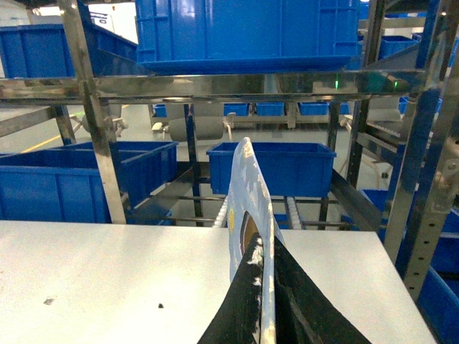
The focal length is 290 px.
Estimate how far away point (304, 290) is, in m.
0.071
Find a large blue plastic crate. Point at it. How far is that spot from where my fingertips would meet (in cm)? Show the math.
Where the fingertips would meet: pixel (261, 243), depth ≈ 10.0 cm
Large blue plastic crate: pixel (193, 36), depth ≈ 53.7 cm
Forward = object depth - fingertip depth = 53.7 - 10.0 = 43.7 cm
Right of the fingertips ≈ -8.8 cm
Down from the fingertips ≈ -28.9 cm
Total distance = sqrt(forward^2 + right^2 + down^2) = sqrt(43.7^2 + (-8.8)^2 + (-28.9)^2) = 53.1 cm
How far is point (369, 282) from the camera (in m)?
0.527
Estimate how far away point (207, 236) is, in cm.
67.7
